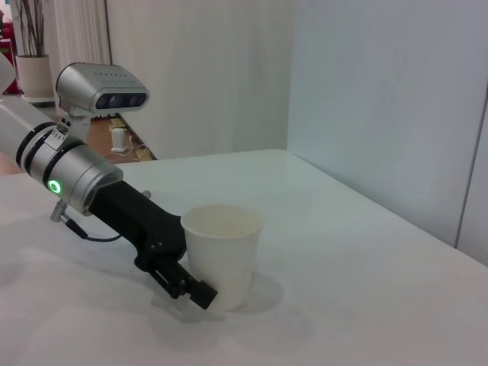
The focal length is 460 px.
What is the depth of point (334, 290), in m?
0.446
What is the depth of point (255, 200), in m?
0.638
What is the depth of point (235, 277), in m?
0.388
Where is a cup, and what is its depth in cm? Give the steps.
Pixel: (222, 254)
Opposite edges: (218, 204), (237, 307)
Span in pixels = √((237 - 218)² + (307 - 204)²) = 105 px
Actual span ≈ 9.2 cm
Depth = focal length × actual span / span in pixels = 460 × 9.2 / 105 = 40.3 cm
